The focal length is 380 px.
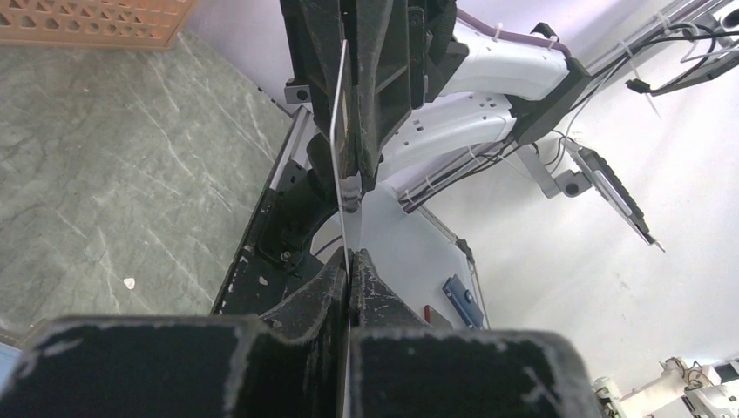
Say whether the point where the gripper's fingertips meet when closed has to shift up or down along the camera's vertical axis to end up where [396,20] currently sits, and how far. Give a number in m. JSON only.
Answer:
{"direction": "up", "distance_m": 0.106}

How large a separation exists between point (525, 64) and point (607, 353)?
1.07 metres

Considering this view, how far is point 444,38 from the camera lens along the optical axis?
11.66 inches

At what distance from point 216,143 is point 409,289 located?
39.0 centimetres

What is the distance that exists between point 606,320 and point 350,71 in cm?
118.5

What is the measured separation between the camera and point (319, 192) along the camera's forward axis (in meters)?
0.46

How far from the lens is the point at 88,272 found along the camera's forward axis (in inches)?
11.50

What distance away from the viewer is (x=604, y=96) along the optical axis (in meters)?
0.73

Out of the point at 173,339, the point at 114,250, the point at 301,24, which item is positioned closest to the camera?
the point at 173,339

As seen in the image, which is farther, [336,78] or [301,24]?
[301,24]

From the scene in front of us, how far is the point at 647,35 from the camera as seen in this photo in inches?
23.13

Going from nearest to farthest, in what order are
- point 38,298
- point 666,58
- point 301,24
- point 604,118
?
point 301,24, point 38,298, point 666,58, point 604,118

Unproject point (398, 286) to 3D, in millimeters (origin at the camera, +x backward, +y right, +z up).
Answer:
(-635, 51, -127)

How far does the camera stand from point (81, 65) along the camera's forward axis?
394mm

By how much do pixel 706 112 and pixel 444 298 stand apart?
2.047 ft

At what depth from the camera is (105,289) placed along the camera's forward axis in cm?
29.4

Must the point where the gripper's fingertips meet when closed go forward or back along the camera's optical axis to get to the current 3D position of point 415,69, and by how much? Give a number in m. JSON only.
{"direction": "forward", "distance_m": 0.044}

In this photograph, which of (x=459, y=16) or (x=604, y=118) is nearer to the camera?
(x=459, y=16)

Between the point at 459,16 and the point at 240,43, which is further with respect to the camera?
the point at 240,43

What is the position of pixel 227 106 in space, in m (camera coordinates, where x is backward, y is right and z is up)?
(-0.548, -0.206, 0.153)

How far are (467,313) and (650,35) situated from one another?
0.57 meters

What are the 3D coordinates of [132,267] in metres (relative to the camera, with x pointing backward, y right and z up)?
(-0.320, -0.202, -0.048)

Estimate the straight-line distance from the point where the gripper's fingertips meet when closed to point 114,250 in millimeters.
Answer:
268

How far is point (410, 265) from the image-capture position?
0.71 meters

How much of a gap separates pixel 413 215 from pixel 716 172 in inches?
25.28

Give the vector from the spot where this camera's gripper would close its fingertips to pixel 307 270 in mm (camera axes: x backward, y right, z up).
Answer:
(-325, -71, -57)

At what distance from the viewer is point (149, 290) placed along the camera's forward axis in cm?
32.0
